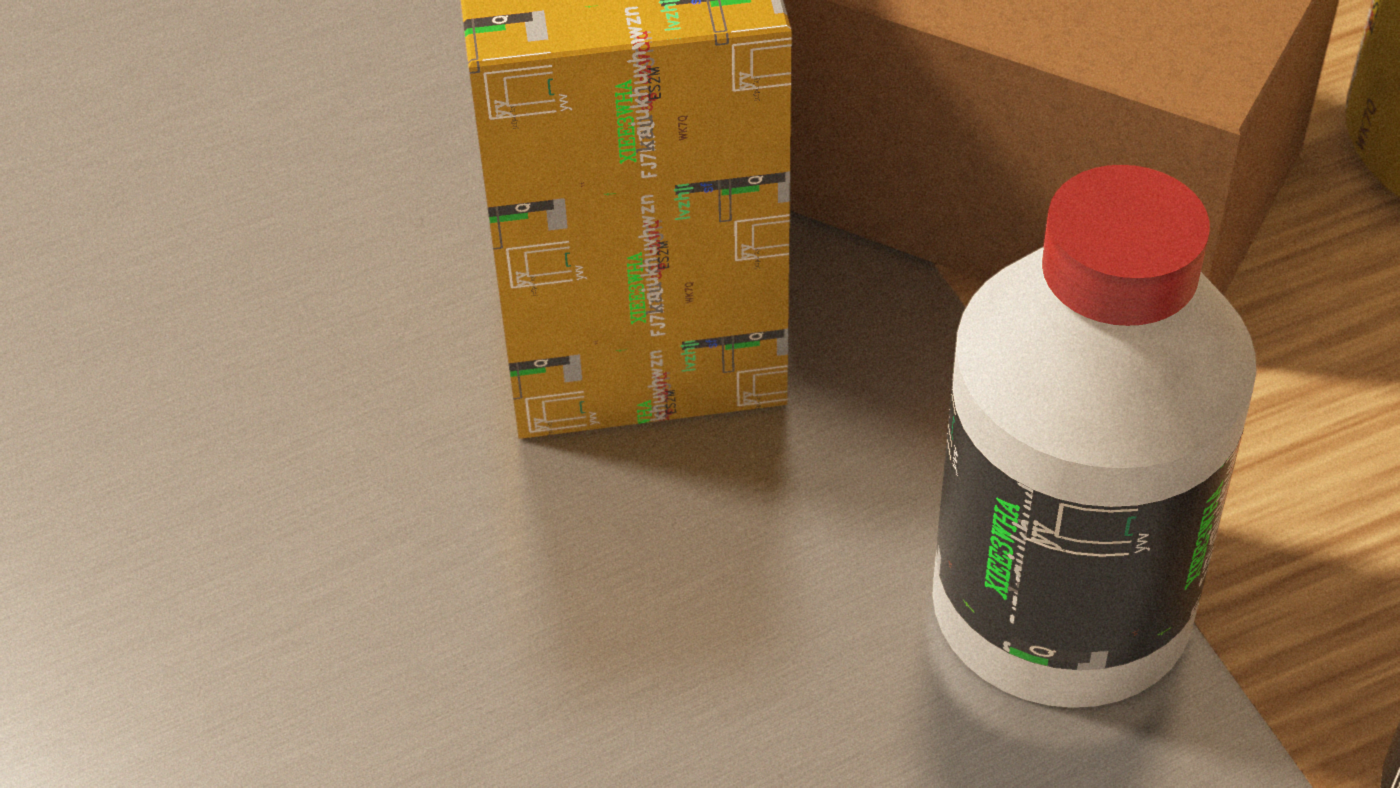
Tell me if the bottle at column 1090, row 446 is beyond 100 centimetres from the camera.
Answer: No
Range to the point at column 998, row 102? Reply in plain English.
Answer: The distance from the camera to the point at column 998, row 102 is 52.7 centimetres.
The box at column 636, row 204 — depth? Reply in plain English.
Answer: From the look of it, the box at column 636, row 204 is 48.8 centimetres from the camera.
how about the point at column 231, row 155, is it farther than 30 centimetres from the camera
Answer: Yes
Roughly how far is the box at column 636, row 204 from the point at column 998, row 102 in the actual scene? Reply in plain English.
Answer: The distance of the box at column 636, row 204 from the point at column 998, row 102 is about 9.7 centimetres.
Which sits in front relative to the camera, the point at column 1195, row 520 or the point at column 1318, row 277? Reply in plain English.
Answer: The point at column 1195, row 520 and the point at column 1318, row 277 differ in depth, and the closer of them is the point at column 1195, row 520.
